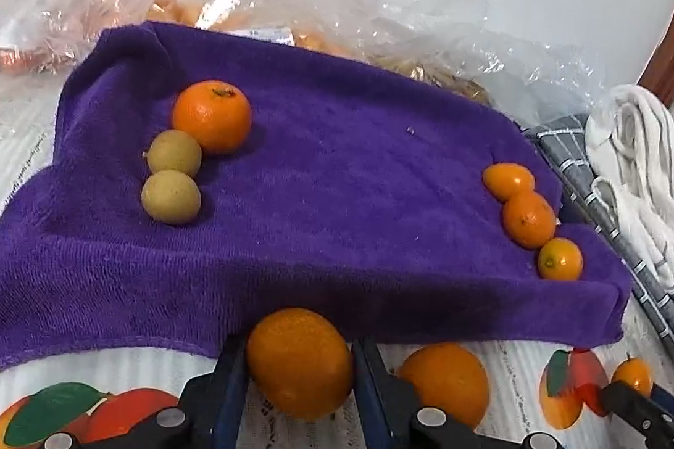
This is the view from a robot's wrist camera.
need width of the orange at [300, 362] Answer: 2.9 cm
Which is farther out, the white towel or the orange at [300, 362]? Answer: the white towel
